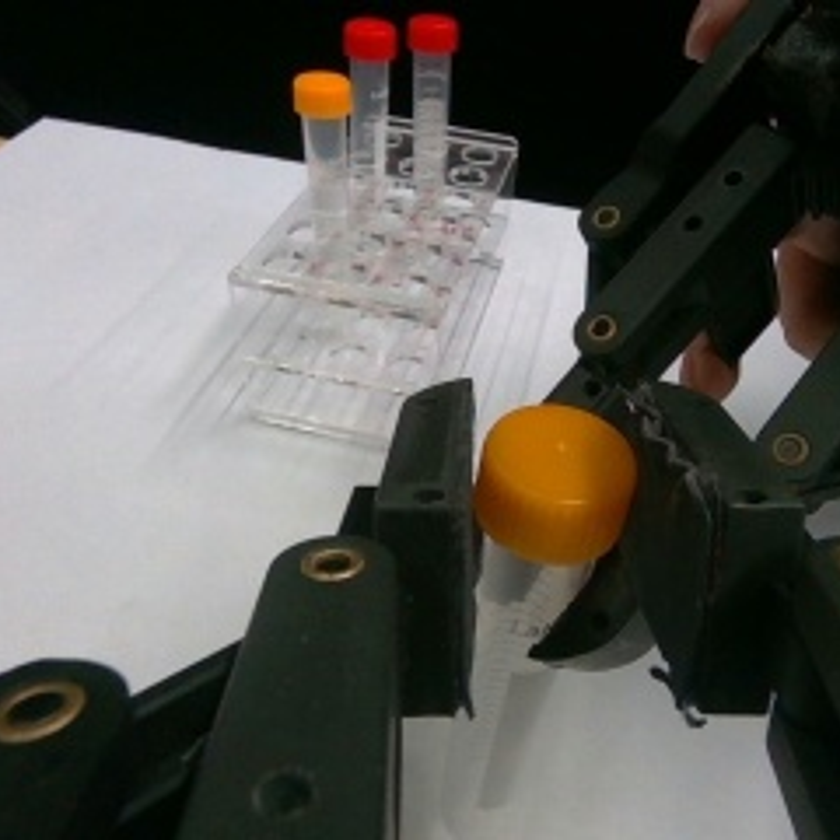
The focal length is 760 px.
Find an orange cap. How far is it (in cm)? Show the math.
Pixel: (558, 470)
Opposite edges: (536, 557), (573, 408)
Apparent size = sqrt((573 - 536)^2 + (557 - 408)^2) = 154 px
Actual size: about 2.0 cm
Distance = focal length * actual size / apparent size = 760 * 2.0 / 154 = 9.9 cm
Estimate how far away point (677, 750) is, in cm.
23.3
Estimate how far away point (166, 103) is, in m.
1.100
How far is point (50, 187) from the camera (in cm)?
44.4
